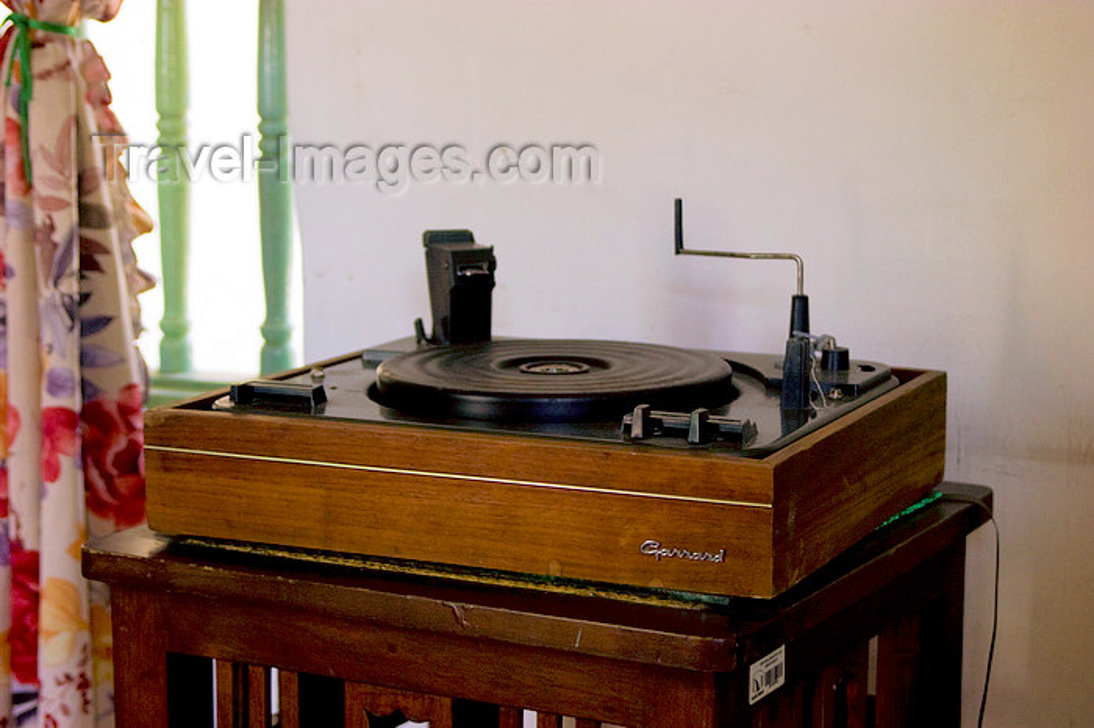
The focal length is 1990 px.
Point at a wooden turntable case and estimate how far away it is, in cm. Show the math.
Location: (546, 494)
Edge pixels: (152, 488), (921, 494)
Size in the image = √((921 - 152)² + (494 - 488)²) = 769 px
Real size ≈ 51.8 cm
Distance from the camera = focal length · real size / size in the image = 1990 · 51.8 / 769 = 134.0 cm
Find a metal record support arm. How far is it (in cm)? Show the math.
Location: (796, 336)
Edge pixels: (677, 197), (810, 406)
Size in the image = √((810 - 677)² + (406 - 197)²) = 248 px
Real size ≈ 17.6 cm
Distance from the camera = focal length · real size / size in the image = 1990 · 17.6 / 248 = 141.2 cm
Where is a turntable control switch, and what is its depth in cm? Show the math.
Location: (688, 427)
Edge pixels: (624, 422), (755, 431)
Size in the image = √((755 - 624)² + (431 - 422)²) = 131 px
Real size ≈ 8.6 cm
Distance from the camera = focal length · real size / size in the image = 1990 · 8.6 / 131 = 130.6 cm
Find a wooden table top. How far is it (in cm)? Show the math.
Location: (539, 602)
Edge pixels: (89, 577), (983, 521)
Size in the image = √((983 - 89)² + (577 - 521)²) = 896 px
Real size ≈ 60.4 cm
Distance from the camera = focal length · real size / size in the image = 1990 · 60.4 / 896 = 134.1 cm
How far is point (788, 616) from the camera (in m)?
1.29
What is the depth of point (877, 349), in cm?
182.6
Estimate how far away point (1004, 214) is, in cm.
175.4
